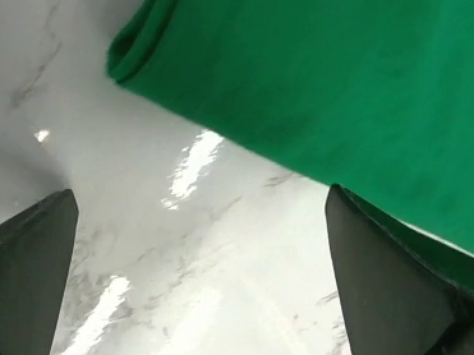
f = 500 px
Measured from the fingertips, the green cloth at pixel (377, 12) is 0.088 m away.
